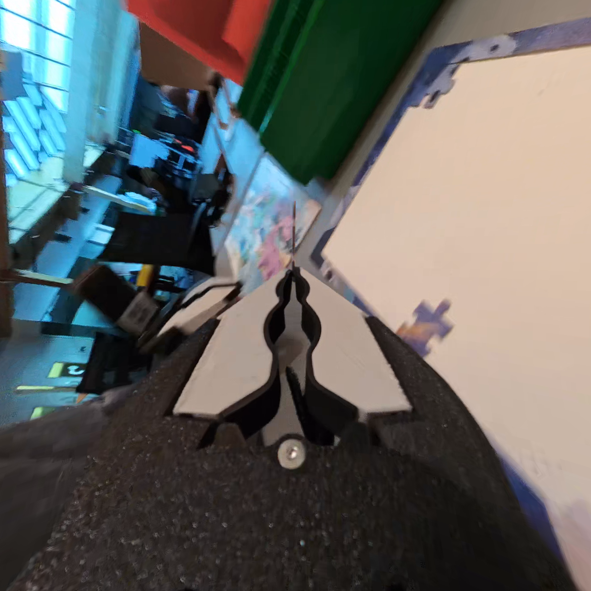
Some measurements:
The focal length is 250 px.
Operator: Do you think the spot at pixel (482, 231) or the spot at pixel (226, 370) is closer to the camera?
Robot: The spot at pixel (226, 370).
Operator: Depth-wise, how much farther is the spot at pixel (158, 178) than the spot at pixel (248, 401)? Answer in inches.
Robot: Roughly 136.1 in.
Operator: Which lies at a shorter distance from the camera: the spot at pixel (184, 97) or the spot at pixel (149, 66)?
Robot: The spot at pixel (149, 66).
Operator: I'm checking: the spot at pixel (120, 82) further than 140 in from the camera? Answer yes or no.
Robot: Yes.
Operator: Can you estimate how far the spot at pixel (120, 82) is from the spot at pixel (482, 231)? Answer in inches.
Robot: Roughly 279.1 in.
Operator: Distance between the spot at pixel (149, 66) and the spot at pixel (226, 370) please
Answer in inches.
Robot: Roughly 45.1 in.
